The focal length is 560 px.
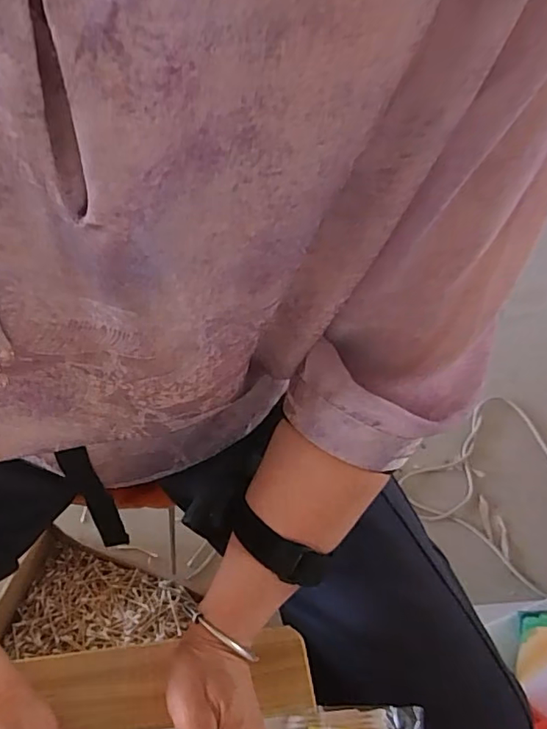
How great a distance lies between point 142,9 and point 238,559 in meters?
0.286

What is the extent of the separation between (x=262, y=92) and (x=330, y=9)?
26 millimetres

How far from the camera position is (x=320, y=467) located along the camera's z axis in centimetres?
33.6

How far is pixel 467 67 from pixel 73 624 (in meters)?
0.829

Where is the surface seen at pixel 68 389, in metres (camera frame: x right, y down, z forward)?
(-0.106, 0.015, 0.277)

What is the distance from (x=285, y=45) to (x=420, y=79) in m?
0.056

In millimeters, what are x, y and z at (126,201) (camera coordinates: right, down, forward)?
(-47, -47, 182)

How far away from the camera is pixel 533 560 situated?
3.275 feet

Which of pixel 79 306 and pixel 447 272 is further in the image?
pixel 447 272

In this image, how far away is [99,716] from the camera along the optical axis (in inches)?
13.41

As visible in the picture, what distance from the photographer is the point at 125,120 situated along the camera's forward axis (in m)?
0.168

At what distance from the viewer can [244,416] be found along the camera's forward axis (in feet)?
1.344

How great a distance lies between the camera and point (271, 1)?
0.179 meters

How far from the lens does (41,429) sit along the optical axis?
297 mm

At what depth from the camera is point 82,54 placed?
0.159 metres

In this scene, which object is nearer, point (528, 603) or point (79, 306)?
point (79, 306)

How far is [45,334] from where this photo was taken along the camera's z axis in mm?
235

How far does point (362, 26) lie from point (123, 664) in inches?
15.09

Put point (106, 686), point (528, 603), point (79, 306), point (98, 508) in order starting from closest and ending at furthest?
point (79, 306) → point (106, 686) → point (98, 508) → point (528, 603)

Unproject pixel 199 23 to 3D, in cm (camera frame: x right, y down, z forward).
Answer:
(-2.2, -8.4, 16.6)

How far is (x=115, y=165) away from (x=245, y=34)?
0.163ft

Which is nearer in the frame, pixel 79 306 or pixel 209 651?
pixel 79 306

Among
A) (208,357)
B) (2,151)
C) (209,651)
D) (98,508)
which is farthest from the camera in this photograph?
(98,508)
